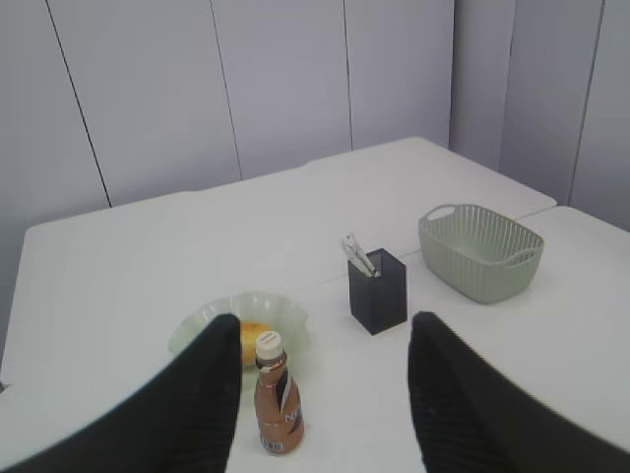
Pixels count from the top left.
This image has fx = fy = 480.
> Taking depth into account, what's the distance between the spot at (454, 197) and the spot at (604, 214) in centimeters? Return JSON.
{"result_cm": 38.9}
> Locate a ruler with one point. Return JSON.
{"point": null}
